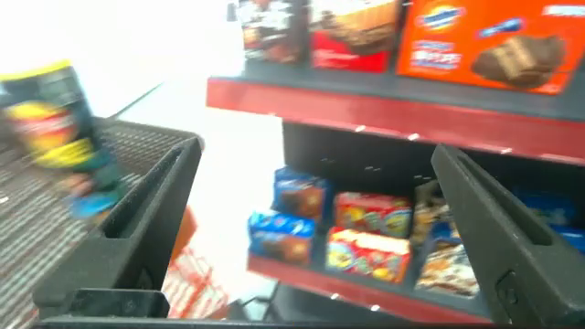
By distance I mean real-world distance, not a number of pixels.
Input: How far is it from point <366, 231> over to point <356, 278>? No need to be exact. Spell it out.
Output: four inches
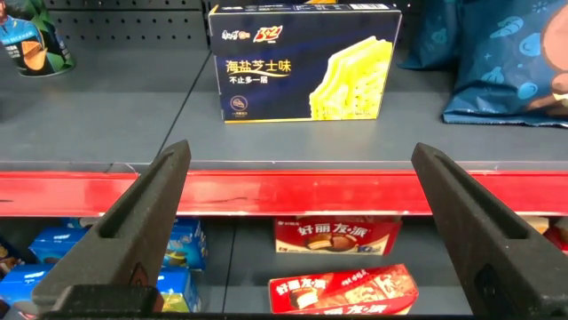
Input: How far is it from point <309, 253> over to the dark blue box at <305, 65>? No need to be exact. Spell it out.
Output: nineteen inches
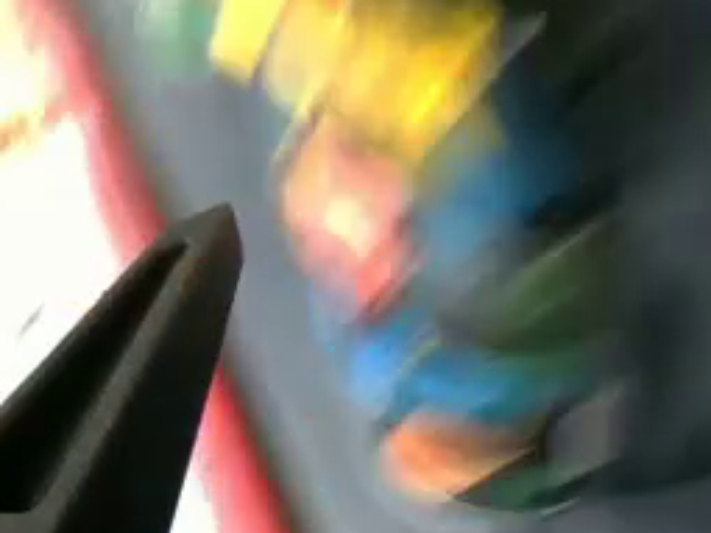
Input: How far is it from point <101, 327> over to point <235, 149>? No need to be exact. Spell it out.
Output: nine inches
